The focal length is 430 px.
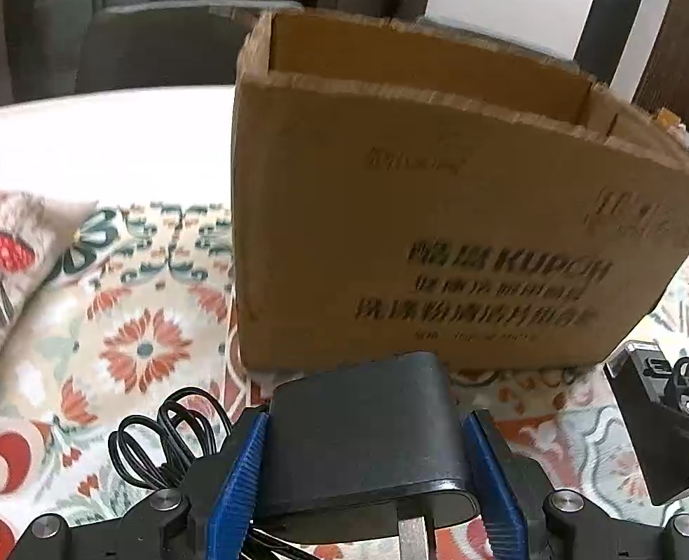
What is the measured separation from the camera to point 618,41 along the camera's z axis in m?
2.19

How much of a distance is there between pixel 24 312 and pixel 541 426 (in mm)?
323

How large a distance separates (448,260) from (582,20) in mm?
1591

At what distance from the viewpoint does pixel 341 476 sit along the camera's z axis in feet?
0.31

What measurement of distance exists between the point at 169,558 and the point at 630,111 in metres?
0.32

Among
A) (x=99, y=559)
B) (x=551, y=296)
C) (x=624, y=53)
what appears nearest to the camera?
(x=99, y=559)

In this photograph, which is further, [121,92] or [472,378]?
[121,92]

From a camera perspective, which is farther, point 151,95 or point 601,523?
point 151,95

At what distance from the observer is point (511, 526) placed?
0.227 ft

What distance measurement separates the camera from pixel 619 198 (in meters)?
0.15

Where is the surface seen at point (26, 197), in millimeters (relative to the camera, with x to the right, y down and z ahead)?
(-204, -57, 218)

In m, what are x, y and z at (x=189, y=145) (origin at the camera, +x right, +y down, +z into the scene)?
(-0.154, -0.134, 0.394)

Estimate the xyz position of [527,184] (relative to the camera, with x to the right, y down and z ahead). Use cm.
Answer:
(6.6, -3.5, 14.4)

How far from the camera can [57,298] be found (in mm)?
233

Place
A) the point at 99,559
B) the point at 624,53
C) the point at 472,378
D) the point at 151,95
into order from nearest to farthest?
the point at 99,559 < the point at 472,378 < the point at 151,95 < the point at 624,53

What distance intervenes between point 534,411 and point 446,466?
15.9cm

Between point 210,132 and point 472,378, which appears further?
point 210,132

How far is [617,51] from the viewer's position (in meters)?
2.22

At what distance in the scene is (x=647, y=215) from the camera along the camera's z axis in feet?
0.51

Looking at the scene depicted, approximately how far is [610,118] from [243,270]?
0.840ft

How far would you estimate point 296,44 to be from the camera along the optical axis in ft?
0.75

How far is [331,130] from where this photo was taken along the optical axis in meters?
0.13

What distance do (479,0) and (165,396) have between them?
1.45m
